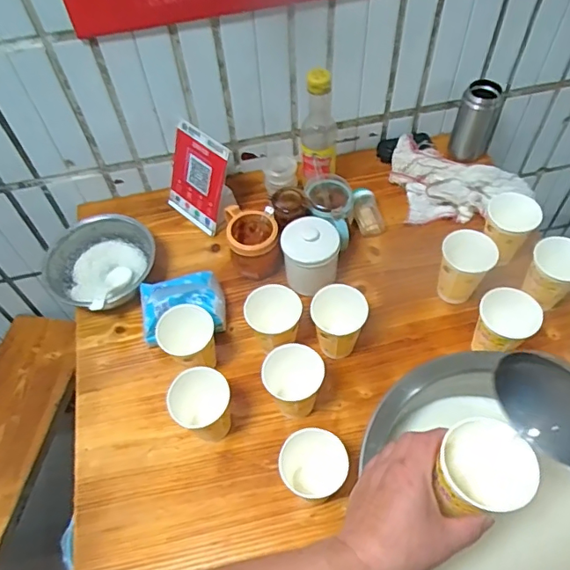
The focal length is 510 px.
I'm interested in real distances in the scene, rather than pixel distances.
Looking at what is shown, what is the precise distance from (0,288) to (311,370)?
2.572 feet

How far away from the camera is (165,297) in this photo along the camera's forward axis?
0.764m

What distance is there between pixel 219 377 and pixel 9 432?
24.77 inches

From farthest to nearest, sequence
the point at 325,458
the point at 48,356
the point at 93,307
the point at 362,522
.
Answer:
1. the point at 48,356
2. the point at 93,307
3. the point at 325,458
4. the point at 362,522

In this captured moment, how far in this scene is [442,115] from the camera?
0.989 metres

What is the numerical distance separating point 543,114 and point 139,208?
0.833 m

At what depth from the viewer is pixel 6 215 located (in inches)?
38.20

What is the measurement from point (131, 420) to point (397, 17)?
0.748m

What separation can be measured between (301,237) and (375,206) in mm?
210

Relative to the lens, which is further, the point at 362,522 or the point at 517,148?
the point at 517,148

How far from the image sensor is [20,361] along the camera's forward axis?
1.113 meters

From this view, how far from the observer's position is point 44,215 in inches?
39.37

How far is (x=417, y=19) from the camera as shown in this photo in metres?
0.824

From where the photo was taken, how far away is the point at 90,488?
678 mm

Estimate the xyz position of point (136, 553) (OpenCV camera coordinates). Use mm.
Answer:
(-186, 337, 639)

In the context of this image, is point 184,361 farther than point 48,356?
No

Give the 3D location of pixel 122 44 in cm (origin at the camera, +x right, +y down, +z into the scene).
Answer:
(-24.1, -35.7, 75.1)

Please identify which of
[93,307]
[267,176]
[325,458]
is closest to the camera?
[325,458]

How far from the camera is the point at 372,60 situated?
864 millimetres

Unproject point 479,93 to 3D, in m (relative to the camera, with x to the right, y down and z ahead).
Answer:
(0.335, -0.329, 0.873)

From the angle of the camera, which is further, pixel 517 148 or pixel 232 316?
pixel 517 148

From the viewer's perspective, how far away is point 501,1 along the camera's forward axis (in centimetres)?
82.3

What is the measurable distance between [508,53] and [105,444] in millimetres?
930
